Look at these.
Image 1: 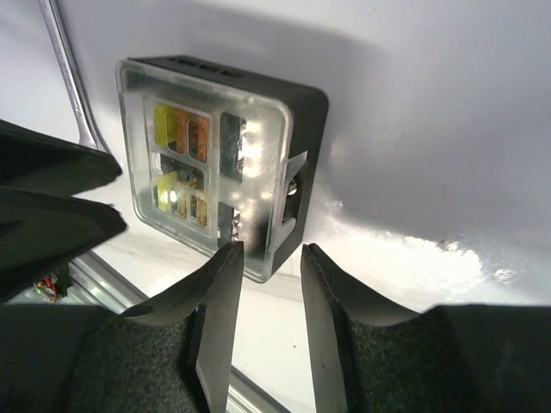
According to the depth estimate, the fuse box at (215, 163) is 143 mm from the camera.
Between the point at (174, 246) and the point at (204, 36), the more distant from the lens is the point at (174, 246).
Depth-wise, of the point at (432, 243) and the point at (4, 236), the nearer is the point at (4, 236).
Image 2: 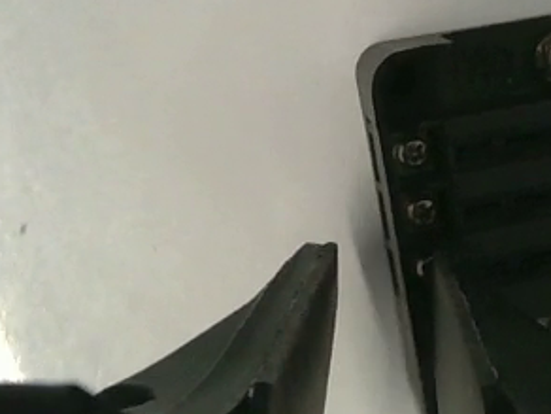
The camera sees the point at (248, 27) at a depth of 157 mm.
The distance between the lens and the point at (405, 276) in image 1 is 161 mm.
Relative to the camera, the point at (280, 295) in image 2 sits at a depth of 112 mm.
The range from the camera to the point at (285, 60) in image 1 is 146 mm.
